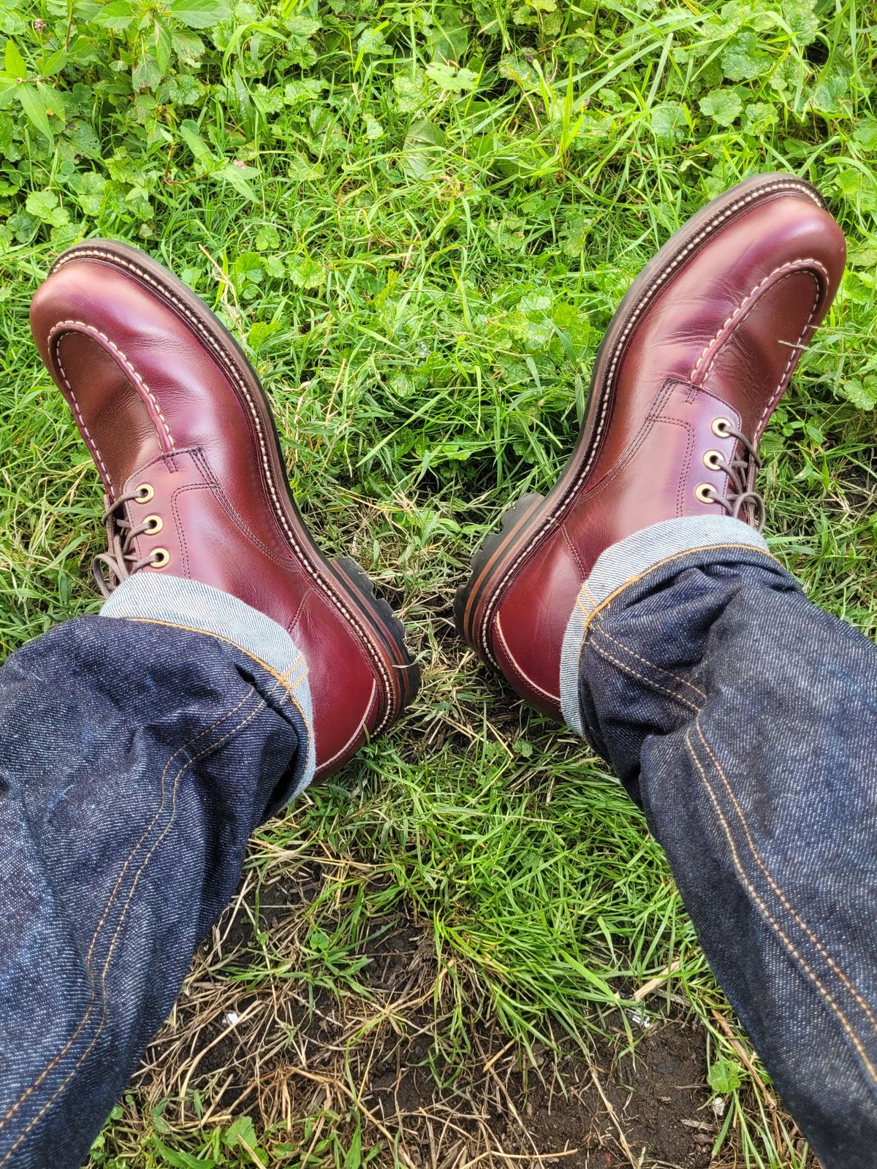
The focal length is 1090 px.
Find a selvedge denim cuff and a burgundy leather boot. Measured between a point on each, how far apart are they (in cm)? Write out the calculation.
Selvedge denim cuff: at (222, 627), depth ≈ 50.0 cm
Burgundy leather boot: at (661, 413), depth ≈ 59.0 cm
Gap across the image ≈ 24.7 cm
Depth gap = 59.0 - 50.0 = 9.0 cm
Straight-line distance = √(gap across the image² + depth gap²) = √(24.7² + 9.0²) = 26.3 cm
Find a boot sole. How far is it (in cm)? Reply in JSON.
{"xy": [598, 406], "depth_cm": 59.8}
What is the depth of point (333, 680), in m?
0.57
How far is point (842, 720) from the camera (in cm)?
41.3
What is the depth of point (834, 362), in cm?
63.1
